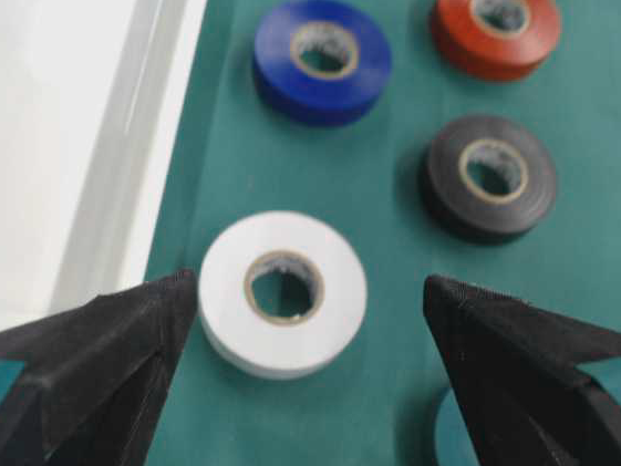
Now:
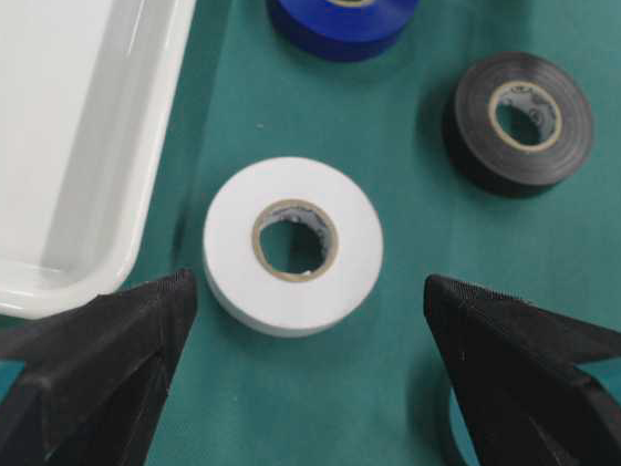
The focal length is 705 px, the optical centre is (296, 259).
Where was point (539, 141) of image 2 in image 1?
[507, 193]
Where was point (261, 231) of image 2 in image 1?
[253, 280]
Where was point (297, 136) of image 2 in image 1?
[284, 195]
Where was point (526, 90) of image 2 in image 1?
[493, 148]
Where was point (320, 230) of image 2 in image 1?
[307, 279]
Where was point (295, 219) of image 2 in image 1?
[283, 269]
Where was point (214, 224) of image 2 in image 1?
[208, 274]
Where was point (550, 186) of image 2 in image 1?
[519, 234]
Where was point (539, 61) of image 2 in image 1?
[504, 122]
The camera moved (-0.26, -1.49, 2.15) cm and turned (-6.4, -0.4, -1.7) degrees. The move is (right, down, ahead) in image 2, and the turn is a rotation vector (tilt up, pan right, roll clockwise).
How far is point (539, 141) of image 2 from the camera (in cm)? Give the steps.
Same point in image 1: (507, 193)
Lens distortion: small
Without the rotation = (507, 193) rotated by (6.4, 0.4, 1.7) degrees = (519, 119)
Parallax in y = 119 - 141 = -22 px
Pixels from centre = 119 - 259 = -140 px
Depth = (focal length × move down - pixels from centre × move ahead) / parallax = (705 × (-1.49) - (-140) × 2.15) / (-22) = (-1050.45 - (-301)) / (-22) = -749.45 / (-22) = 34.1 cm
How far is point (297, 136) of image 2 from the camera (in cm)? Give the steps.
Same point in image 1: (284, 195)
Lens distortion: small
Without the rotation = (284, 195) rotated by (6.4, 0.4, 1.7) degrees = (292, 114)
Parallax in y = 114 - 136 = -22 px
Pixels from centre = 114 - 259 = -145 px
Depth = (focal length × move down - pixels from centre × move ahead) / parallax = (705 × (-1.49) - (-145) × 2.15) / (-22) = (-1050.45 - (-311.75)) / (-22) = -738.7 / (-22) = 33.6 cm
